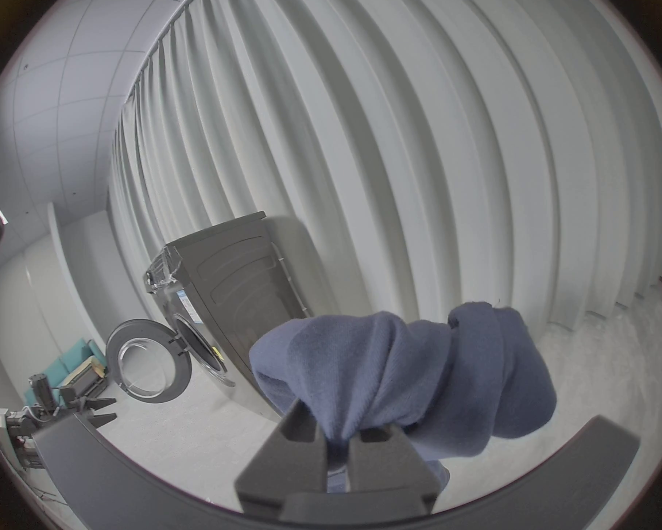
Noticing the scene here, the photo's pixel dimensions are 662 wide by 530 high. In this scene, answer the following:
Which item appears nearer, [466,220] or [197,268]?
[197,268]

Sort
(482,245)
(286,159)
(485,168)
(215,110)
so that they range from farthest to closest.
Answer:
(215,110), (286,159), (482,245), (485,168)

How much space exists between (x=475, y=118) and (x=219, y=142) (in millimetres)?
1093

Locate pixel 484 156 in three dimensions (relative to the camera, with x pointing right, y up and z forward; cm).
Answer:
(46.9, 33.6, 43.3)

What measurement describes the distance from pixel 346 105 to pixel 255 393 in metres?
1.042

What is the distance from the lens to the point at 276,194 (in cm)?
78.4

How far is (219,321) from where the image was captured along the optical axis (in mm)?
497

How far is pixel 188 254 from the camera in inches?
17.78

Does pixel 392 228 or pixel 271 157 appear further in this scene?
pixel 271 157

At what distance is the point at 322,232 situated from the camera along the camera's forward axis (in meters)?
0.736

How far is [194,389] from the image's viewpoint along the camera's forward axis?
3.413 feet

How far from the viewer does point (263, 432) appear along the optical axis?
0.651 meters

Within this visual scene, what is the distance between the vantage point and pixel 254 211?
88.9cm

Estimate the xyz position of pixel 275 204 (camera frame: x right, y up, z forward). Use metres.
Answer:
(-0.240, 0.264, 0.791)

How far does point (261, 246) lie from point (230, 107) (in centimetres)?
68.1

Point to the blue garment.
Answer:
(405,372)

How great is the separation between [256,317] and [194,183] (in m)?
0.990

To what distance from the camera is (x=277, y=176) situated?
775mm
